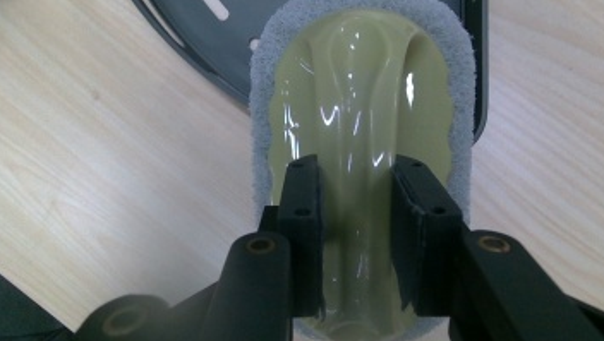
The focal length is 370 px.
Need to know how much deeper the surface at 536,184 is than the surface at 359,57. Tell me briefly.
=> Something like 128 mm.
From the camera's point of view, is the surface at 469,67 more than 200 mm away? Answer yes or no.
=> No
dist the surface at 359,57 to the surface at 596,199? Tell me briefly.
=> It comes to 216 mm.
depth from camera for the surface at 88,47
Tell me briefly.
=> Looks like 253 mm.
